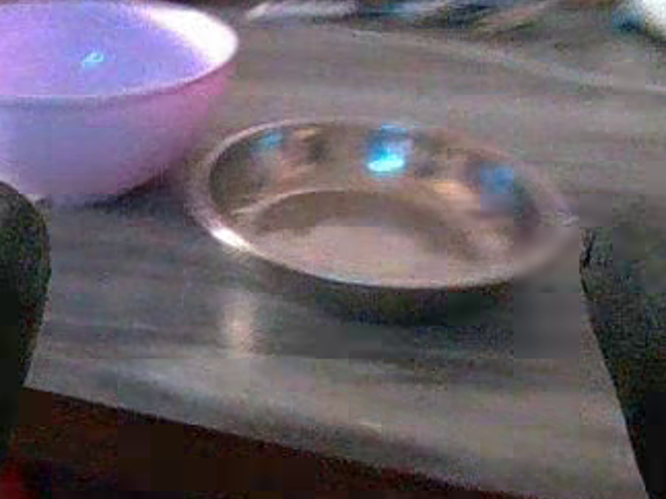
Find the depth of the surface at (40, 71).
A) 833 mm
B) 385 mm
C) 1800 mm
B
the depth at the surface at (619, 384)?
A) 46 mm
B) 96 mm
B
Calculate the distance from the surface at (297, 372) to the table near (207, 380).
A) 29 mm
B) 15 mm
A
